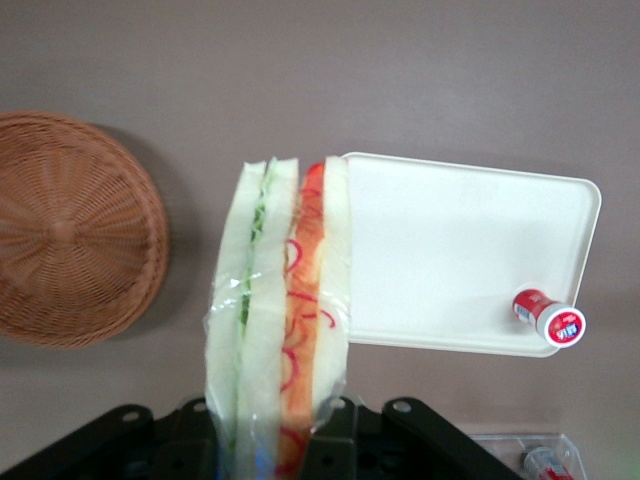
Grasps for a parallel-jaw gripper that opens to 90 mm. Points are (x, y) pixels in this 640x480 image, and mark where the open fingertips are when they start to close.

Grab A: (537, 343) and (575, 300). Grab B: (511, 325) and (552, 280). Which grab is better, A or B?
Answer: A

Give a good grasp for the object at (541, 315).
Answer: [[533, 340], [567, 296]]

